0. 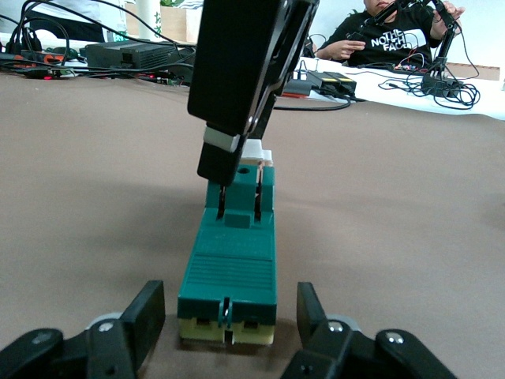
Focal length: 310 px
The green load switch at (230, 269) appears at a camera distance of 5.7 inches.
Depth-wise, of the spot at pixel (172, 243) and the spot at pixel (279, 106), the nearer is the spot at pixel (172, 243).
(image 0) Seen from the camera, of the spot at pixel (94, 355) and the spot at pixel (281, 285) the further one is the spot at pixel (281, 285).
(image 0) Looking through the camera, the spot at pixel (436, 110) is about 24.1 inches away.
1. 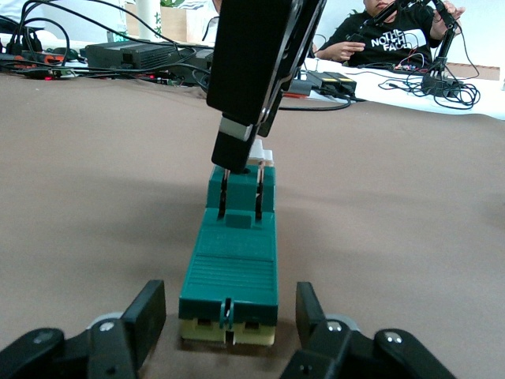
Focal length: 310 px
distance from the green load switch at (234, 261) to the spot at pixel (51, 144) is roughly 11.1 inches
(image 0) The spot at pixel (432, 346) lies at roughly 5.9 inches from the camera.
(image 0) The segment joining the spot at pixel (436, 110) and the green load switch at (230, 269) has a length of 25.0 inches.
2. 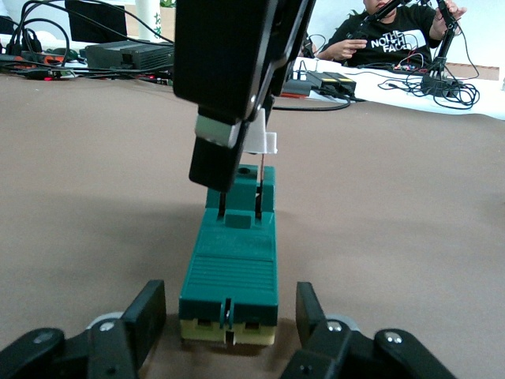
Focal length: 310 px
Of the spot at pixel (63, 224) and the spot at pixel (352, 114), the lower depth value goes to the spot at pixel (63, 224).
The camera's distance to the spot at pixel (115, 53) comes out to 25.3 inches.
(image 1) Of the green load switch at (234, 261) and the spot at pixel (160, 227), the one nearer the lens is the green load switch at (234, 261).
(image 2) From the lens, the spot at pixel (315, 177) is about 11.9 inches away.
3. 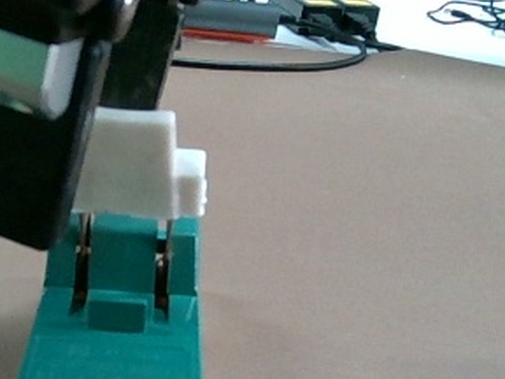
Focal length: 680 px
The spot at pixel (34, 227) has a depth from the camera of 5.0 inches.
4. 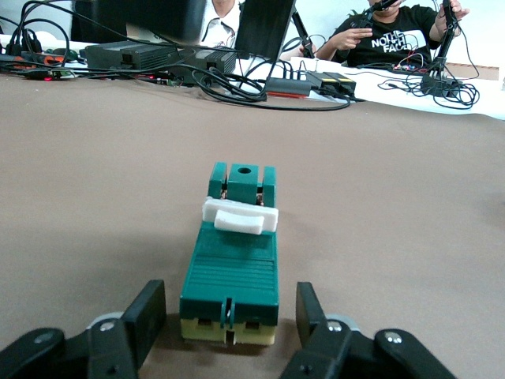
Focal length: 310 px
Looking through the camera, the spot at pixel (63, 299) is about 6.2 inches away.
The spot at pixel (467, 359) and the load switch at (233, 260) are 4.7 inches apart.
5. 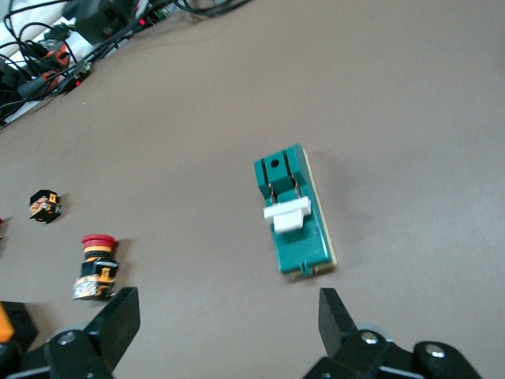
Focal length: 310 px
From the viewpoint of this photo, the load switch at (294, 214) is 9.6 inches away.
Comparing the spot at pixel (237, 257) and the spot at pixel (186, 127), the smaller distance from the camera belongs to the spot at pixel (237, 257).
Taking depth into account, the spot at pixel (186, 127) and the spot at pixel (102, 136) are 7.3 inches apart.
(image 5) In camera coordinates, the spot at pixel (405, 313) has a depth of 8.8 inches.
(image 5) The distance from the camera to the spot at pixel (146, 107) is 19.2 inches.
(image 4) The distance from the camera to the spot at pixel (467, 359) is 5.7 inches.
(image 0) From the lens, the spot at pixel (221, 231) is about 6.6 inches away.
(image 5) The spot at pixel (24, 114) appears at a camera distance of 27.9 inches.
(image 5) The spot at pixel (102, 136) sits 20.2 inches from the camera.
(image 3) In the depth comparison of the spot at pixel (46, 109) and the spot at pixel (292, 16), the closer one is the spot at pixel (46, 109).
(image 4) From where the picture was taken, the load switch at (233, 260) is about 5.8 inches away.
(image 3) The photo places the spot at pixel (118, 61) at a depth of 6.9 inches.
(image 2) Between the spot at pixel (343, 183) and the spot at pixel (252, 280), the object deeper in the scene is the spot at pixel (343, 183).
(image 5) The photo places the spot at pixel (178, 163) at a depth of 15.8 inches.
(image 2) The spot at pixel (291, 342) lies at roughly 5.7 inches from the camera.
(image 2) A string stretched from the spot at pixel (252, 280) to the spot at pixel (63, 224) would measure 5.9 inches.
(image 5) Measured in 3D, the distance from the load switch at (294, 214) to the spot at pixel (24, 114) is 29.9 inches.
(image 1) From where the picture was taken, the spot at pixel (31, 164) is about 11.0 inches away.
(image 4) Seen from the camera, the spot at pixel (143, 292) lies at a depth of 5.5 inches.
